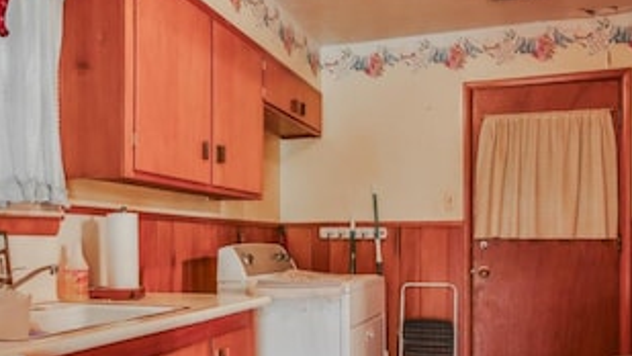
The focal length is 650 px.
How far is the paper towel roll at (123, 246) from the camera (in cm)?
218.6
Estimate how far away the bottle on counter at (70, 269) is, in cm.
210.5
